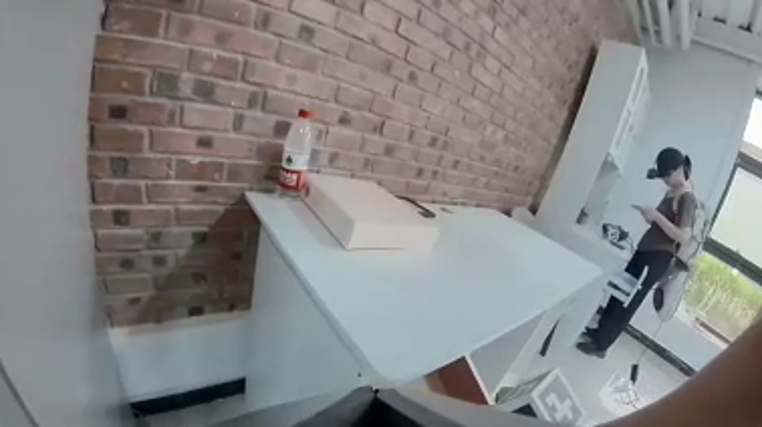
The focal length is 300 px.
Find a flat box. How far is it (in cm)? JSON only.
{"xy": [365, 214], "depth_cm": 64.5}
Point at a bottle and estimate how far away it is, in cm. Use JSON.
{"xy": [301, 150], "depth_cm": 70.6}
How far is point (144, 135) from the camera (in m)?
0.539
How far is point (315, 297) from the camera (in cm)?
46.5
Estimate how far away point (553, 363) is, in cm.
173.9
